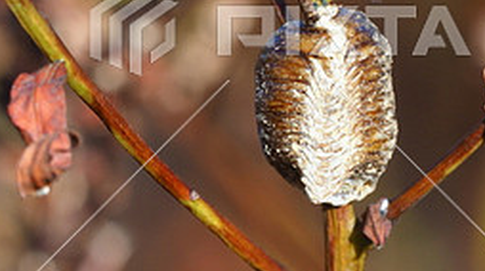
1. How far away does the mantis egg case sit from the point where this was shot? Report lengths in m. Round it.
0.21
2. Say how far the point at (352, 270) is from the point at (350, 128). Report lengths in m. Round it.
0.02
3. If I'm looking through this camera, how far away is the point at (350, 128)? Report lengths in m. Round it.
0.21
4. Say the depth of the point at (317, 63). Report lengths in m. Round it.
0.21
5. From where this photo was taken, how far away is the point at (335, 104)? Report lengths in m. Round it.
0.21
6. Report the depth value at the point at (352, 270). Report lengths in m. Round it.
0.22
